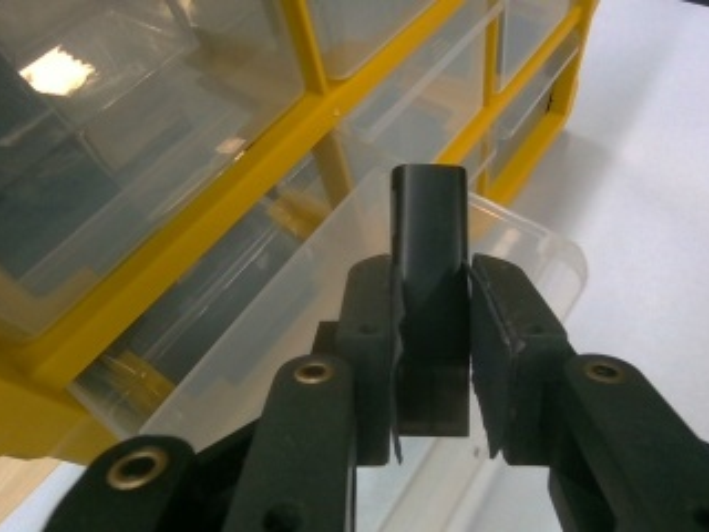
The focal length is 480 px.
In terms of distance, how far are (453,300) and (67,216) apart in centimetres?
9.5

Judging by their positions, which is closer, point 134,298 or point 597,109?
point 134,298

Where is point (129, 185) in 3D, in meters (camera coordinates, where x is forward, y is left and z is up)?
(0.130, 0.059, 0.021)

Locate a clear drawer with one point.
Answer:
[535,251]

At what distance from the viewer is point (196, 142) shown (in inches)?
5.51

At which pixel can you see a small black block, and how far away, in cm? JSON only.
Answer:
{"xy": [428, 260], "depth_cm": 9.3}

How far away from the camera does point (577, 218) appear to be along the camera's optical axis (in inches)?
14.65

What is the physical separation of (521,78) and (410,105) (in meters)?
0.122

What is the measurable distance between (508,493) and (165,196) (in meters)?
0.256

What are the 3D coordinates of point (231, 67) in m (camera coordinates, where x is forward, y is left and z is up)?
(0.137, 0.034, 0.056)

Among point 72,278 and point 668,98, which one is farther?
point 668,98

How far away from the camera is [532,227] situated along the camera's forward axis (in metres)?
0.143

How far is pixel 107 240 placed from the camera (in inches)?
5.21

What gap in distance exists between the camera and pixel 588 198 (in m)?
0.380

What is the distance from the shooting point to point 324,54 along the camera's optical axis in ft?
0.506

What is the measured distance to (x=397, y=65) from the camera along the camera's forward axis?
18.2cm

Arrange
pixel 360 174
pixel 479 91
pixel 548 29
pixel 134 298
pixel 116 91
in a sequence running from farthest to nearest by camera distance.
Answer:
pixel 548 29, pixel 479 91, pixel 360 174, pixel 134 298, pixel 116 91

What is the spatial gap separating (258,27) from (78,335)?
0.318 ft

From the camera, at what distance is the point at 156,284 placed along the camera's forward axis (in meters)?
0.142
